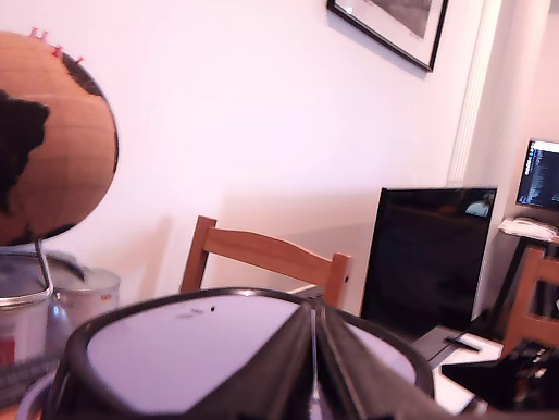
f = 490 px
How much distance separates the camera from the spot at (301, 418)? 4.1 inches.
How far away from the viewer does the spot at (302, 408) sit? 4.1 inches.
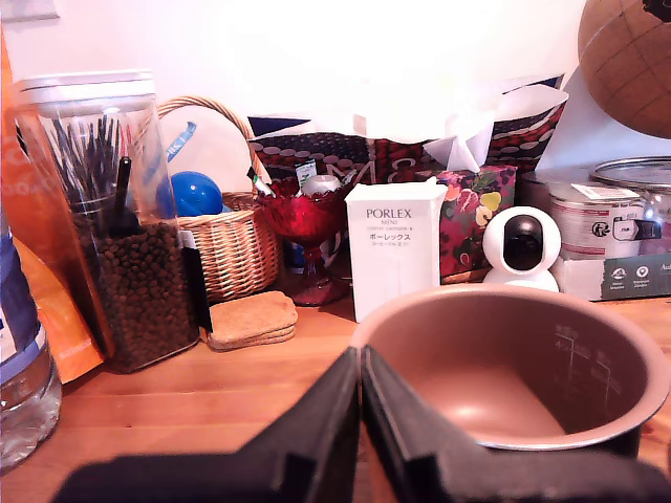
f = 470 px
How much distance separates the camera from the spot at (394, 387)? 4.1 inches.
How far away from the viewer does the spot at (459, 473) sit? 2.1 inches.
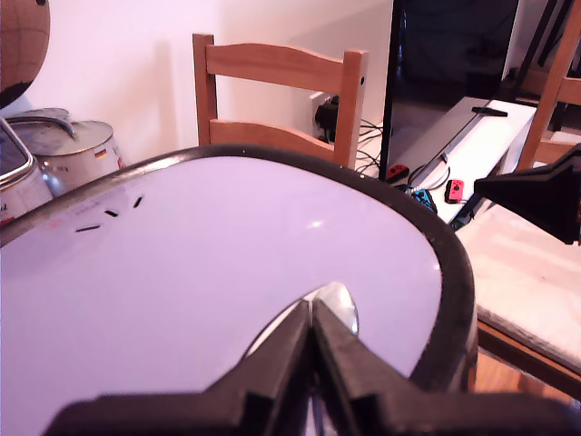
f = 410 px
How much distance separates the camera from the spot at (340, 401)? 3.3 inches.
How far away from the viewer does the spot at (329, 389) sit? 3.8 inches.
